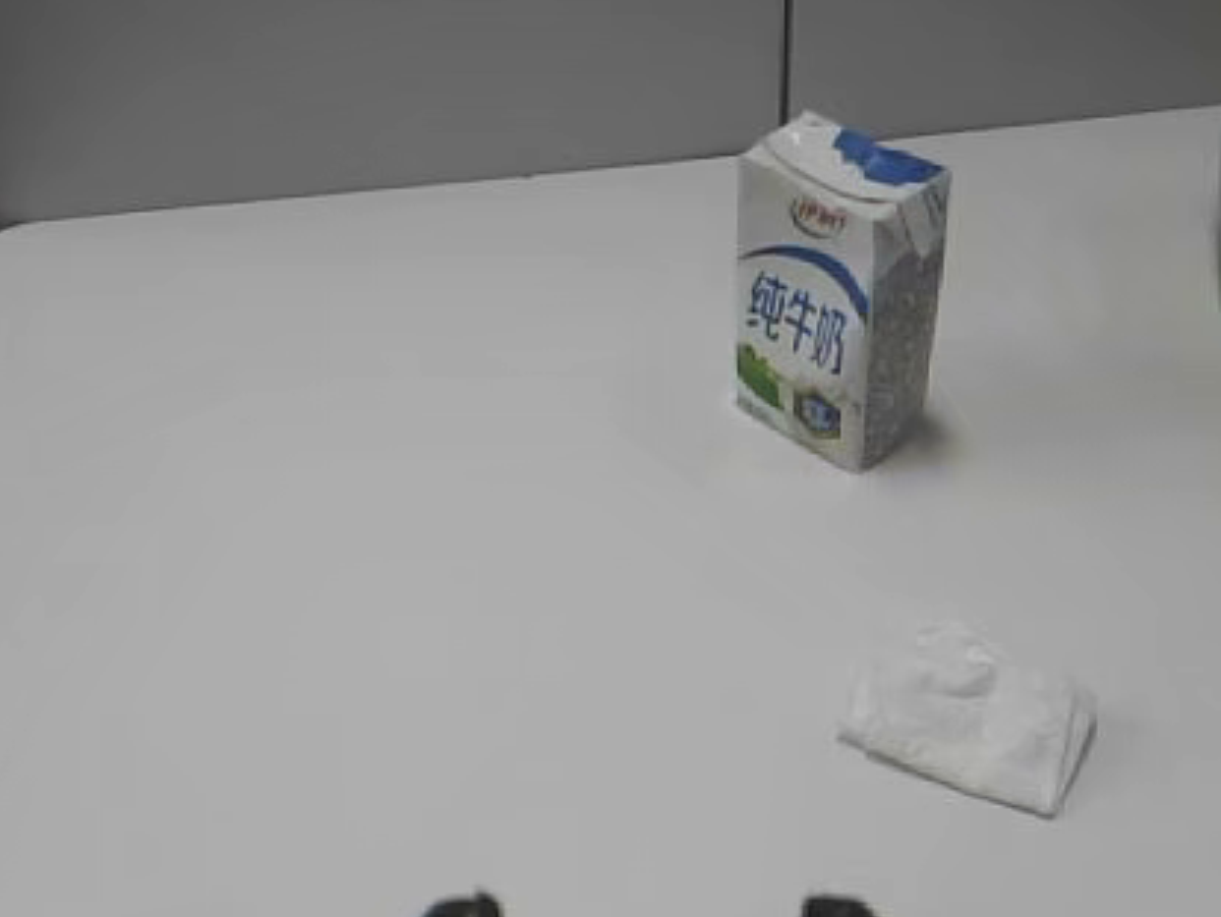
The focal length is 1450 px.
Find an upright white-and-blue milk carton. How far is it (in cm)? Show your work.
Location: (839, 290)
Edges: (828, 460), (847, 130)
Span in pixels = sqrt((847 - 828)^2 + (460 - 130)^2) = 331 px
Physical span ≈ 10.9 cm
Distance = focal length * physical span / span in pixels = 1450 * 10.9 / 331 = 47.7 cm
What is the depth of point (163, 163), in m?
0.66
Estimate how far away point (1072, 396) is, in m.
0.53
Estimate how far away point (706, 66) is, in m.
0.65
